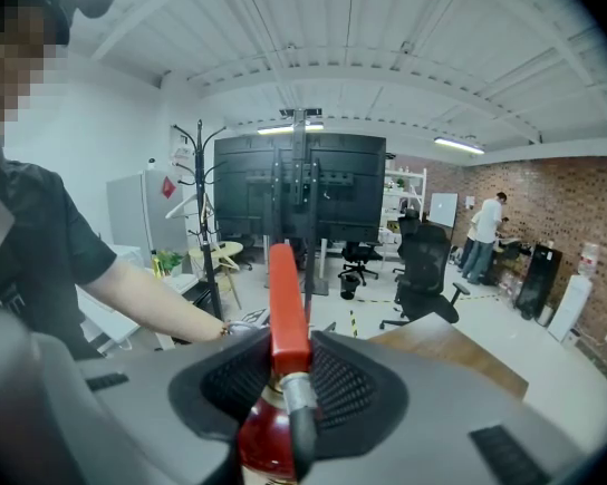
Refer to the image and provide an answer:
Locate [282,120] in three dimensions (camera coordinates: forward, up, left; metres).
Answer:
(2.986, 2.486, 0.387)

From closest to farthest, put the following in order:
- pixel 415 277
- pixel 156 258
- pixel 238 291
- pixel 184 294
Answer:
pixel 156 258 < pixel 184 294 < pixel 415 277 < pixel 238 291

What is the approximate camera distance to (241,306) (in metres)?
1.83

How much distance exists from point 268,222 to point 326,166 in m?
0.51

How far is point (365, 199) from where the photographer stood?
1.03 m

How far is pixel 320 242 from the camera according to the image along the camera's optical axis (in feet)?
9.89

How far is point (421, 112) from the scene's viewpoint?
215.2 cm

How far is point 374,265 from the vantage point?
10.118 ft

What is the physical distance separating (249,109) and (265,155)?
243.7 centimetres

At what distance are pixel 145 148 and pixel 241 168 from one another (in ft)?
4.43

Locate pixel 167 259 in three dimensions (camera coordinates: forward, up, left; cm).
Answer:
(84.7, -10.3, 82.7)

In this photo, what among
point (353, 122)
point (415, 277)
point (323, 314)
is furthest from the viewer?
point (353, 122)

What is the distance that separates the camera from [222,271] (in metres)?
2.58

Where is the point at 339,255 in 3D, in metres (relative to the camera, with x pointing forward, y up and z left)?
(3.527, -0.282, -0.768)

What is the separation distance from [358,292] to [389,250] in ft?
6.40

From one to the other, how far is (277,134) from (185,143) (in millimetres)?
1522

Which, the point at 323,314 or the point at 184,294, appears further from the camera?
the point at 323,314

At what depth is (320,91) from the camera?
6.720 feet

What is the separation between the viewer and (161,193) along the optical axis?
1.09 meters

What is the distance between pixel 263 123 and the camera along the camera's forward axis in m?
3.01

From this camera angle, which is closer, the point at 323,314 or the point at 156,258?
the point at 156,258

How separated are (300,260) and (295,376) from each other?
266.4 centimetres

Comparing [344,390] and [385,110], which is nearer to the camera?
[344,390]
